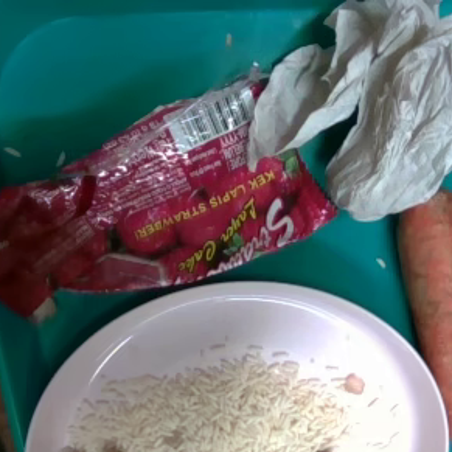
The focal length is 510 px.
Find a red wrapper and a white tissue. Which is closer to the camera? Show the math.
Red wrapper: at (154, 215), depth ≈ 18.2 cm
White tissue: at (407, 69), depth ≈ 13.9 cm
Compare the depths: 13.9 < 18.2
Closer: white tissue
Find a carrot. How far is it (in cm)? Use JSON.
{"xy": [434, 224], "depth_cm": 18.9}
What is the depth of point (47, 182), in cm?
17.2
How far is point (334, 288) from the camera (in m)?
0.218
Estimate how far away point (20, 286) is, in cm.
17.2
